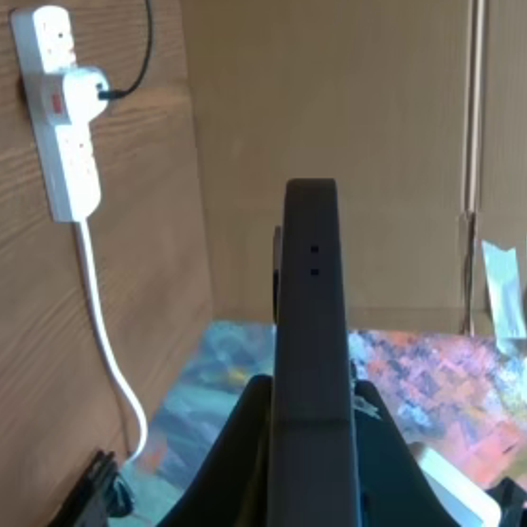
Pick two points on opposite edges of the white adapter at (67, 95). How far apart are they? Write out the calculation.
Actual span ≈ 20.6 cm
Opposite edges: (49, 5), (92, 211)
Span in pixels = √((92 - 49)² + (211 - 5)²) = 210 px
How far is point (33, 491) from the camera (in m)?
0.584
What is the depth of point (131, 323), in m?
0.784
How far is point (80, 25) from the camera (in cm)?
66.0
